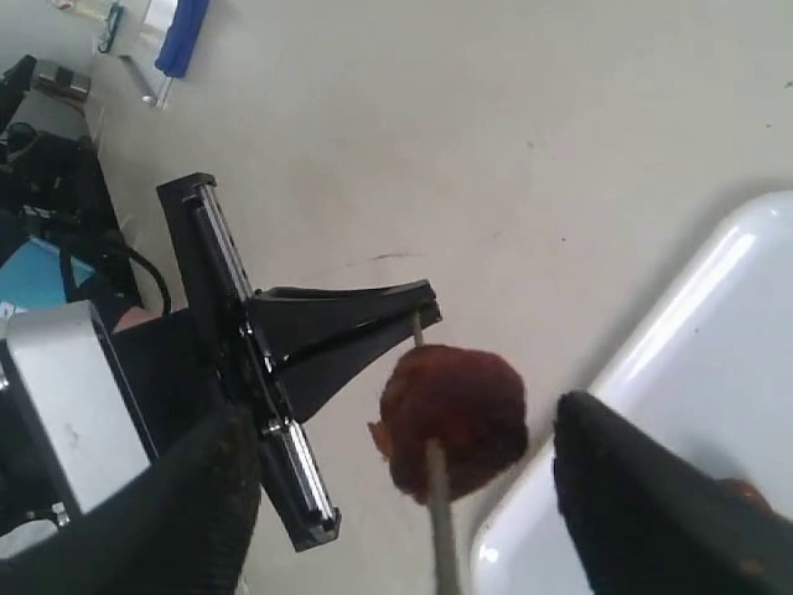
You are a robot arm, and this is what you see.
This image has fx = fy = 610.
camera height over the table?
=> The camera is at 0.288 m.
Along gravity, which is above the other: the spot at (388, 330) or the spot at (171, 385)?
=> It's the spot at (171, 385).
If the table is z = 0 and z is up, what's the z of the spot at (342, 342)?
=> Its height is 0.163 m.
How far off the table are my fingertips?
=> The drop is 0.206 m.
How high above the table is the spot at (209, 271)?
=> It's 0.205 m up.
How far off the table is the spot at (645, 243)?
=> It's 0.000 m up.
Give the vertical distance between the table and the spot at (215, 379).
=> It's 0.193 m up.
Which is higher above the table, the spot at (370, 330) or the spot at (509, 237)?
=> It's the spot at (370, 330).
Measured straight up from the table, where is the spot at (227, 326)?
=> It's 0.196 m up.
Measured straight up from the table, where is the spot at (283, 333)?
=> Its height is 0.181 m.
